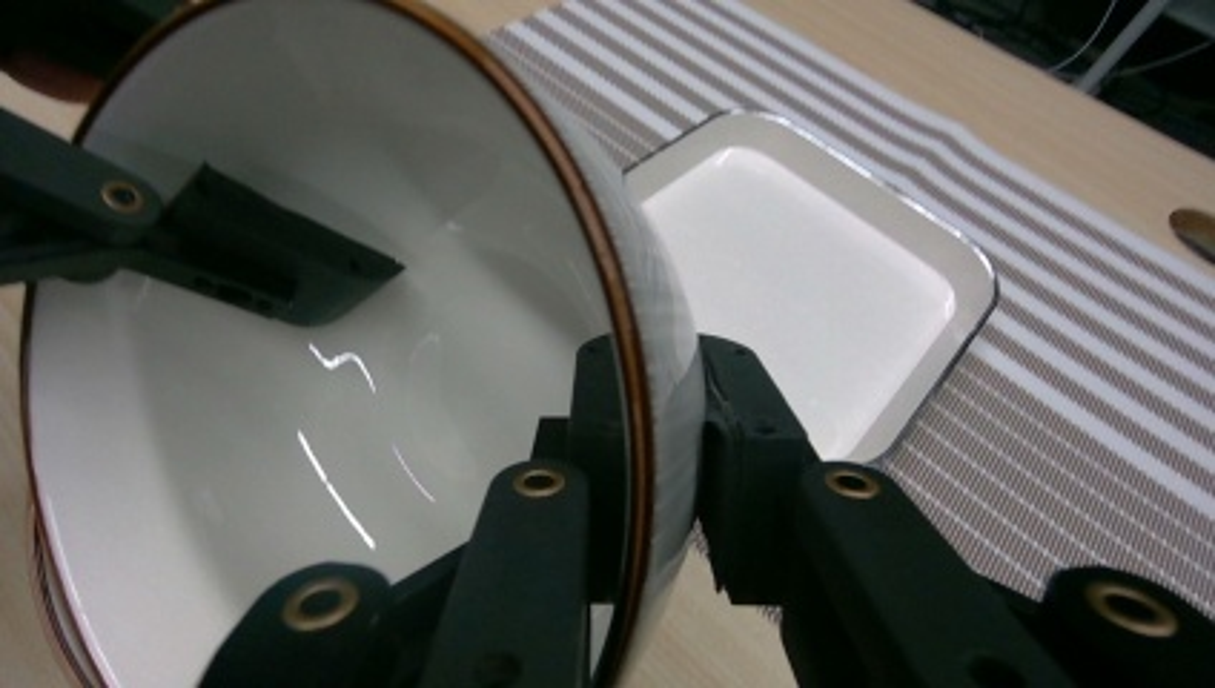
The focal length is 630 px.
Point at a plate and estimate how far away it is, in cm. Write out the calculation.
Pixel: (829, 276)
Endpoints: (687, 135), (932, 385)
Apparent size = sqrt((932 - 687)^2 + (385 - 135)^2) = 350 px
True size ≈ 15.5 cm
Distance = focal length * true size / apparent size = 630 * 15.5 / 350 = 27.9 cm
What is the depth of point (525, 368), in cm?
15.8
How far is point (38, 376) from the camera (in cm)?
12.4
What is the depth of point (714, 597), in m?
0.193
